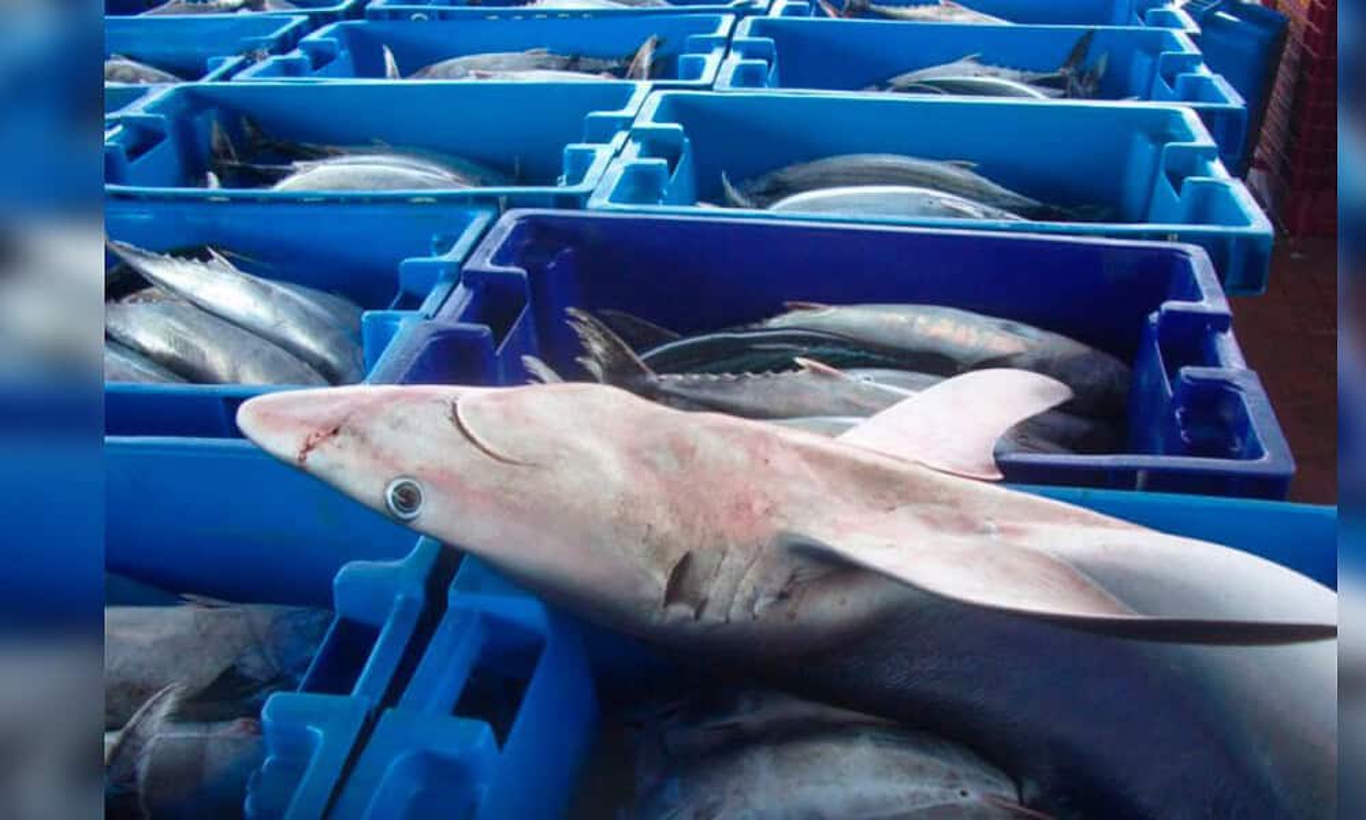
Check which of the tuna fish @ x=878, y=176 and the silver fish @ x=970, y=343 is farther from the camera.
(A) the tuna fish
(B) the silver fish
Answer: (A) the tuna fish
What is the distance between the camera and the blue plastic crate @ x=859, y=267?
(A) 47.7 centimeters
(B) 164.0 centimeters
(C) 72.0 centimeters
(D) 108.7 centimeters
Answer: (B) 164.0 centimeters
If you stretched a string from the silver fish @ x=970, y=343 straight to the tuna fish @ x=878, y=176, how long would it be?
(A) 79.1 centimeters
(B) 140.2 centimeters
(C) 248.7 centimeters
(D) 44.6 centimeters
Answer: (D) 44.6 centimeters
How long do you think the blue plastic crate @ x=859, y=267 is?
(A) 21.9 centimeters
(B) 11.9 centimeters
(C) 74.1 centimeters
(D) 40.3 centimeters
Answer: (C) 74.1 centimeters
